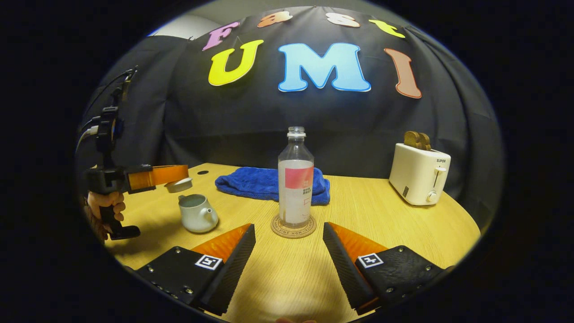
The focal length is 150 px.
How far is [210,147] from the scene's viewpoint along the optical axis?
0.662m

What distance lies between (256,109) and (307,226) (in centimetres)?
52.5

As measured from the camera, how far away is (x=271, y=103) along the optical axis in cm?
52.0

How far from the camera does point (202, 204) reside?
0.207m

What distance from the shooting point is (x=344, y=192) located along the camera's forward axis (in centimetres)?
38.2

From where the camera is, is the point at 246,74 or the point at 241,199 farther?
the point at 246,74

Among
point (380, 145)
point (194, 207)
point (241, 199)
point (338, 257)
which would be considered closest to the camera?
point (338, 257)

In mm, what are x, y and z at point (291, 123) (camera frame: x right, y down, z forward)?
(11, -182, 519)

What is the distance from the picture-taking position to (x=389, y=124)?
40.6cm

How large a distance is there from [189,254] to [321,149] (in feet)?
1.673

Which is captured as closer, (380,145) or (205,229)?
(205,229)

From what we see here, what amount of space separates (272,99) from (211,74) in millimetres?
440

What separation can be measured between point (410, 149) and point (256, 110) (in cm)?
56.7

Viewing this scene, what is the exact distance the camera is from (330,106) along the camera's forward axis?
0.457m

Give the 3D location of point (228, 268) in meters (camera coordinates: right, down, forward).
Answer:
(-0.038, 0.074, 0.063)

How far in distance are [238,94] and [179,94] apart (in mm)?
500

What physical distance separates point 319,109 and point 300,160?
36.3cm

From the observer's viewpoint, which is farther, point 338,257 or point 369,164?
point 369,164

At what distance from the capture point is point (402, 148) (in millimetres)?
320

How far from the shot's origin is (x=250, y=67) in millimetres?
491

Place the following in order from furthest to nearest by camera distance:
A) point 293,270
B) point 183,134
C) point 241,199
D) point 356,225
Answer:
1. point 183,134
2. point 241,199
3. point 356,225
4. point 293,270

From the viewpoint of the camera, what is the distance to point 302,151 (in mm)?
208

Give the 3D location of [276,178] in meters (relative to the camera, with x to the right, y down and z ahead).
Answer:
(-0.037, 0.043, 0.423)
